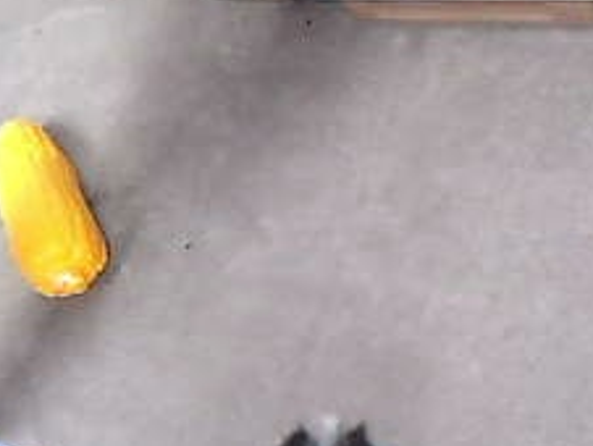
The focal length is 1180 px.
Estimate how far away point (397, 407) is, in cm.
50.3
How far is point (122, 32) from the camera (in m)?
0.701
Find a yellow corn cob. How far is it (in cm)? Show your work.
Position in the image: (56, 237)
Opposite edges: (3, 224), (83, 190)
Apparent span = sqrt((83 - 3)**2 + (224 - 190)**2) = 87 px
Actual span ~ 4.5 cm
Depth = focal length * actual span / apparent span = 1180 * 4.5 / 87 = 61.0 cm
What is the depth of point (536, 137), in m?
0.523
